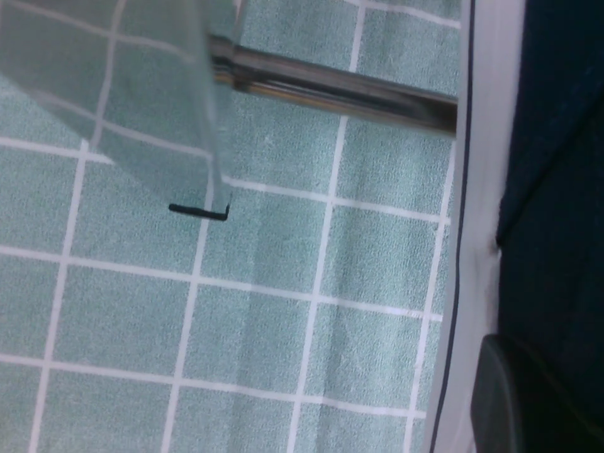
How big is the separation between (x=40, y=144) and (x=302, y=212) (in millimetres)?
101

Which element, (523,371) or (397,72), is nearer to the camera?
(523,371)

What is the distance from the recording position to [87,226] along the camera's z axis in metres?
0.213

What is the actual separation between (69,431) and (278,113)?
0.143m

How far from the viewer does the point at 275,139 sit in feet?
0.730

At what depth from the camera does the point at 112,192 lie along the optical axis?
215 mm

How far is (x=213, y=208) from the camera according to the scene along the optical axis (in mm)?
219

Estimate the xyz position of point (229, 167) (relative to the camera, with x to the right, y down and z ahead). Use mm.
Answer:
(-28, -23, 220)

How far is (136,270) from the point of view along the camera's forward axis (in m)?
0.215

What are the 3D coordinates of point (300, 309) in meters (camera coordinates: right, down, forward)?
(-0.001, 0.032, 0.222)

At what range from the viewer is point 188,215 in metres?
0.218

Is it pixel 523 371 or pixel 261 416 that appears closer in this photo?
pixel 523 371

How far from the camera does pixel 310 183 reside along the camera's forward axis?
0.224 m

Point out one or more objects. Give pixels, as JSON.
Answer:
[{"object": "navy canvas", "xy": [592, 188]}, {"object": "rack bar", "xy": [340, 94]}]

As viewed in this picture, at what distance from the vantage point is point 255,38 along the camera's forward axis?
22.2 centimetres

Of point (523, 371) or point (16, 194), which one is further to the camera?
point (16, 194)

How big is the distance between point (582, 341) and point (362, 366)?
0.132 m

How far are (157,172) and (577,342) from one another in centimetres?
16.1
